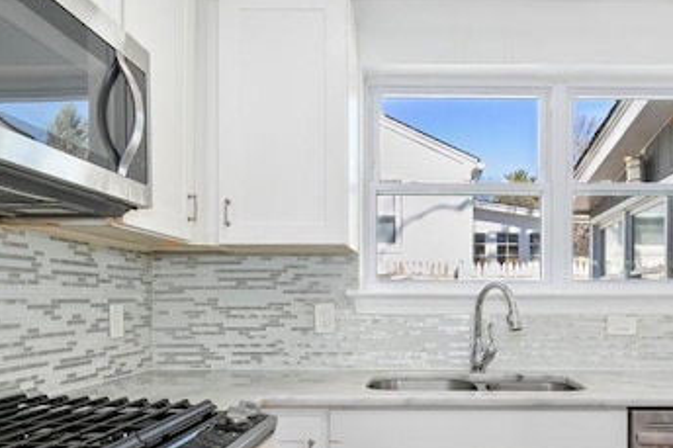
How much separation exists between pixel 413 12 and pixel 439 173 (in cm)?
61

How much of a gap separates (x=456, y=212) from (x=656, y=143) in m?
0.89

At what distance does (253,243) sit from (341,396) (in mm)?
608

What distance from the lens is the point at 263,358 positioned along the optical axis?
101 inches

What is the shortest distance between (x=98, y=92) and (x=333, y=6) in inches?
43.3

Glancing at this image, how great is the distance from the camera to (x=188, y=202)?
223 centimetres

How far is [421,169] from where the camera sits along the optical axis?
8.87 feet

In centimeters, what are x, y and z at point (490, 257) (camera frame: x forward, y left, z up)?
(263, -62, -13)

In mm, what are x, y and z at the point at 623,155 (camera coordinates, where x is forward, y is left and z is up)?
(2644, -1183, 286)

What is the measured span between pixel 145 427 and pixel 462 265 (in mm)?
1566

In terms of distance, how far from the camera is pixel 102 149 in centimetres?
142

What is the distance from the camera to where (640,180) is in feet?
8.56

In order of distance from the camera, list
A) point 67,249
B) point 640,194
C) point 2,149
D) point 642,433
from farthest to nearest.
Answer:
point 640,194 → point 67,249 → point 642,433 → point 2,149

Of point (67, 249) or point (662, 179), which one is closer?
point (67, 249)

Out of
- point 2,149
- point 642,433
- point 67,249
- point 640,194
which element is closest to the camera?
point 2,149

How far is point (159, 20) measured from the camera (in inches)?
80.8

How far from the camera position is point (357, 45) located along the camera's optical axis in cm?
263

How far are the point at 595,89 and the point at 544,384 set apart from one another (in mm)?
1216

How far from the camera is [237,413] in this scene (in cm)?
166

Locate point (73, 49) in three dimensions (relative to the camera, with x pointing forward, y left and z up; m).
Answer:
(1.35, 0.47, 0.31)

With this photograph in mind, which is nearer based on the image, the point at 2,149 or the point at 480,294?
the point at 2,149

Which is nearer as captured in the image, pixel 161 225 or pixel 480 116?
pixel 161 225

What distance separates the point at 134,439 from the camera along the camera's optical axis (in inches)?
48.7
